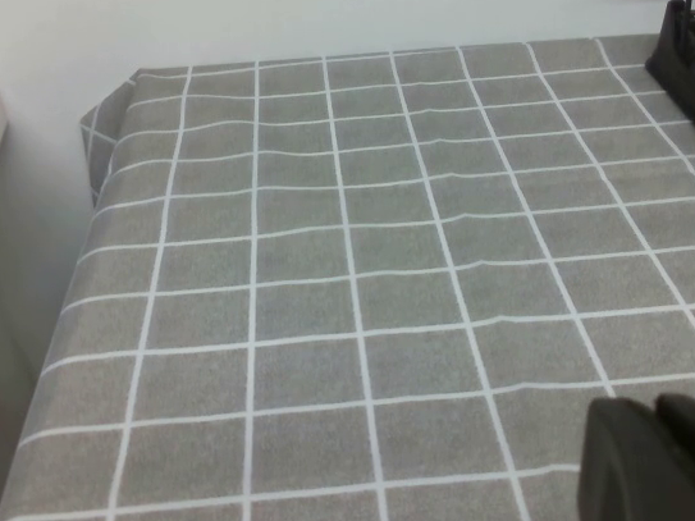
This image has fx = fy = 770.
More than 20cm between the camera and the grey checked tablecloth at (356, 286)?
yes

